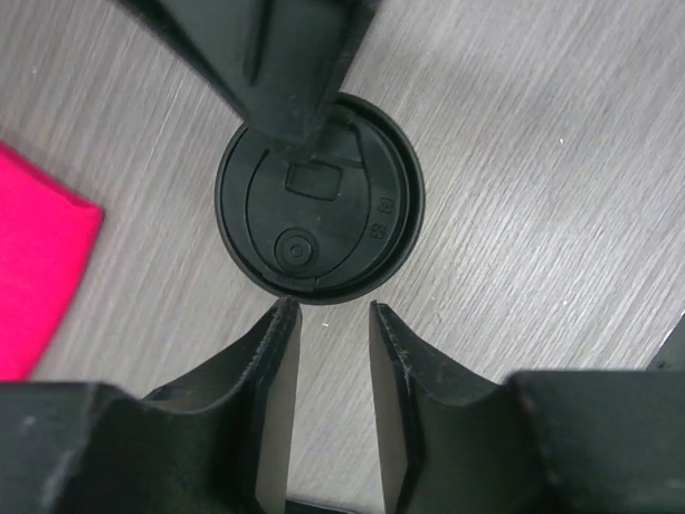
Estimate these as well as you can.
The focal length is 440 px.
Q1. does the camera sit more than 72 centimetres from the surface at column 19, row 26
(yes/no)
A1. no

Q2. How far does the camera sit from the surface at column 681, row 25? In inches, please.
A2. 9.2 inches.

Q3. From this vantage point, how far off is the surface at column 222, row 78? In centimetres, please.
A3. Approximately 12.1 centimetres.

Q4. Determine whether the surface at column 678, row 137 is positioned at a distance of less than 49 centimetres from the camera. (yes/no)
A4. yes

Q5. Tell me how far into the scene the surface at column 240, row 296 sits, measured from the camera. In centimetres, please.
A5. Close to 28.7 centimetres.

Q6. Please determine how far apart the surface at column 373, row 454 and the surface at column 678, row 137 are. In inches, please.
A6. Somewhere around 10.1 inches.

